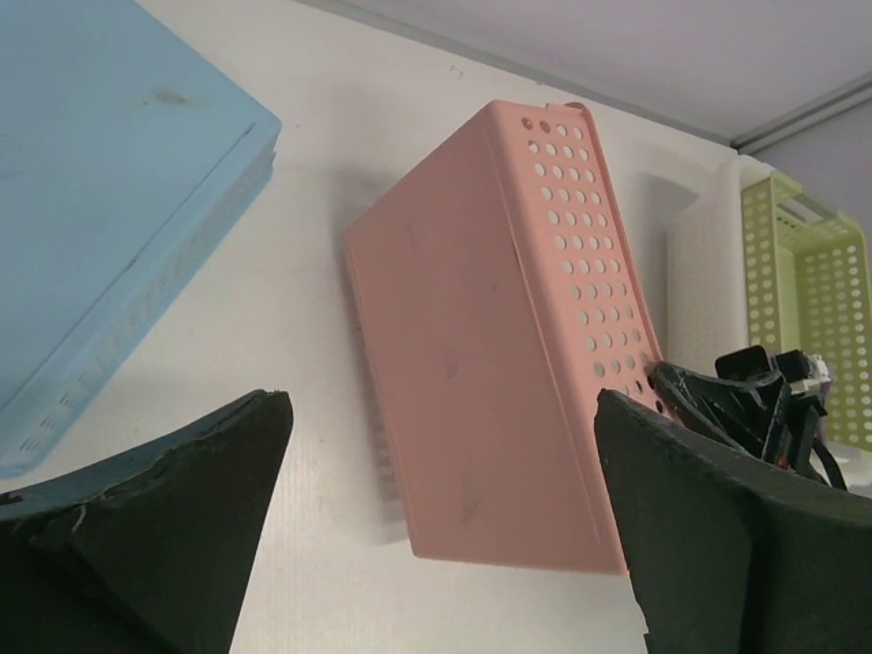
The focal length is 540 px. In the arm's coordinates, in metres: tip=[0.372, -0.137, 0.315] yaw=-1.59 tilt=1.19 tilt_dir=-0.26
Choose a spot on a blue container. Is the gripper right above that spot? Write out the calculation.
Blue container: pixel (138, 156)
Where the gripper would land: (237, 439)
Error right in the image ≈ -0.089 m
Error up in the image ≈ 0.159 m
Image right, in the arm's axes = (cos(yaw), sin(yaw)) = (cos(-1.59), sin(-1.59)) = (-0.019, -1.000)
Image up, in the arm's axes = (-sin(yaw), cos(yaw)) = (1.000, -0.019)
Move = error right × image right + error up × image up = -0.089 × (-0.019, -1.000) + 0.159 × (1.000, -0.019) = (0.161, 0.086) m
Target = tip + move = (0.372, -0.137) + (0.161, 0.086) = (0.533, -0.051) m
Distance to move = √(0.161² + 0.086²) = 0.183 m
Lined up (within 0.02 m)? 0.183 ≥ 0.02, so no
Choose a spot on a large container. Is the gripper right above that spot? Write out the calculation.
Large container: pixel (500, 303)
Where the gripper would land: (237, 439)
Error right in the image ≈ 0.106 m
Error up in the image ≈ 0.074 m
Image right, in the arm's axes = (cos(yaw), sin(yaw)) = (cos(-1.59), sin(-1.59)) = (-0.019, -1.000)
Image up, in the arm's axes = (-sin(yaw), cos(yaw)) = (1.000, -0.019)
Move = error right × image right + error up × image up = 0.106 × (-0.019, -1.000) + 0.074 × (1.000, -0.019) = (0.072, -0.107) m
Target = tip + move = (0.372, -0.137) + (0.072, -0.107) = (0.444, -0.244) m
Distance to move = √(0.072² + (-0.107)²) = 0.129 m
Lined up (within 0.02 m)? 0.129 ≥ 0.02, so no
